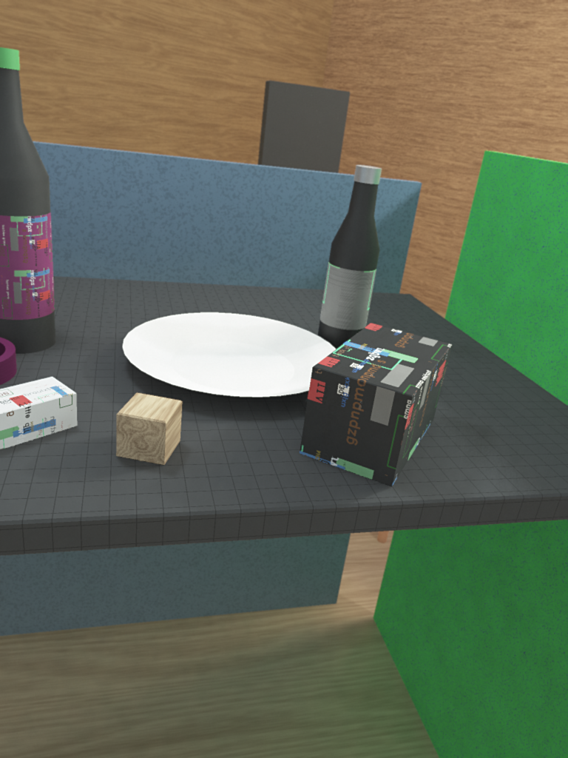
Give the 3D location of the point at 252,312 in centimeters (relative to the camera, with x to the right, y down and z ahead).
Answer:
(-4.7, -10.1, 89.5)

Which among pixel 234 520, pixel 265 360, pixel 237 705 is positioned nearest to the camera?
pixel 234 520

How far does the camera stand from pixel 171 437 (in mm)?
502

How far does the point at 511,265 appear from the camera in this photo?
0.959 meters

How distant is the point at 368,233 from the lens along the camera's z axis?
70.7 centimetres

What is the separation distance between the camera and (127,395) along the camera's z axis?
1.970 ft

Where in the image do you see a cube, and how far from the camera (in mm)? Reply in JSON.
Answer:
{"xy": [149, 428], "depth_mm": 482}

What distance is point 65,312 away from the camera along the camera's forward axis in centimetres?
80.0

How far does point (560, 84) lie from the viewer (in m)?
3.263

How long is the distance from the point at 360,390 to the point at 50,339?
38.8 centimetres

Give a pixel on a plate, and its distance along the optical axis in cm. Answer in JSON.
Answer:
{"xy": [227, 354], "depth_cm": 72.1}

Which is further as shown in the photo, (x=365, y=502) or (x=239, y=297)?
(x=239, y=297)

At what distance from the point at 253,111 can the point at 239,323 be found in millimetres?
3361

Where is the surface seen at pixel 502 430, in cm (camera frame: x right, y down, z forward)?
(23.1, 5.4, 62.9)

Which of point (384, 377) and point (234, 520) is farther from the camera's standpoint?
point (384, 377)

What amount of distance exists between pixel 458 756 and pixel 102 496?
3.273 ft

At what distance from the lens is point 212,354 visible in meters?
0.716

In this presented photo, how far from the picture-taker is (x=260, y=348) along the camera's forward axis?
75.2 cm

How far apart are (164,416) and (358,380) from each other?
6.33 inches
